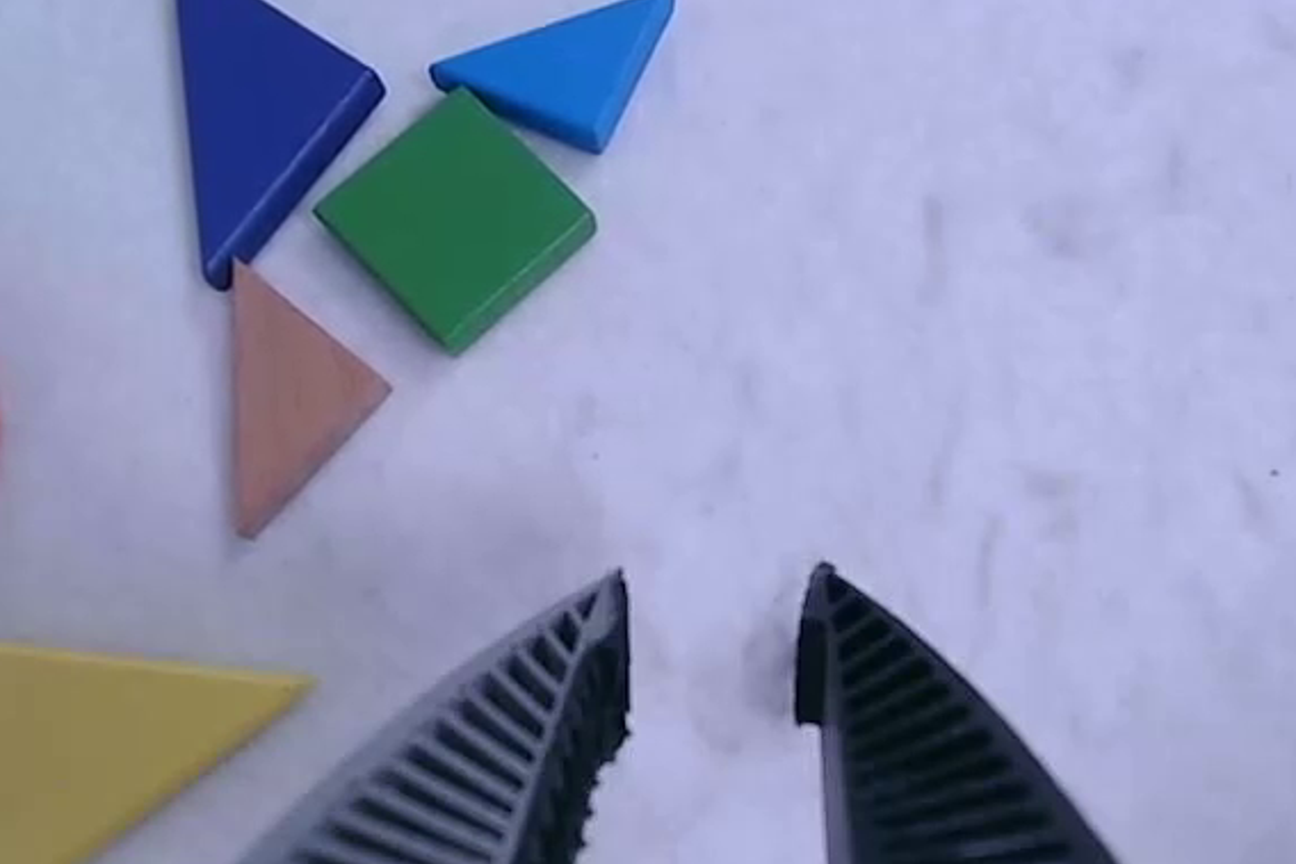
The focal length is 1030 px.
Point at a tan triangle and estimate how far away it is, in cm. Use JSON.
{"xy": [304, 388], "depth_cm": 17.9}
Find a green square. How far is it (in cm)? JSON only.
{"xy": [455, 213], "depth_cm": 18.4}
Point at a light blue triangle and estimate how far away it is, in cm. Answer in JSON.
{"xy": [562, 76], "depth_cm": 19.2}
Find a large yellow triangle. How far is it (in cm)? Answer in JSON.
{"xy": [76, 737], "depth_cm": 16.6}
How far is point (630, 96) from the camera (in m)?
0.20
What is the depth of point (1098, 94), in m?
0.20
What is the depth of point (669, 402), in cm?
18.4
